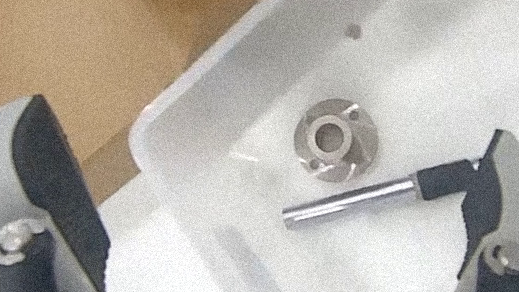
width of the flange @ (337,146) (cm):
5.6
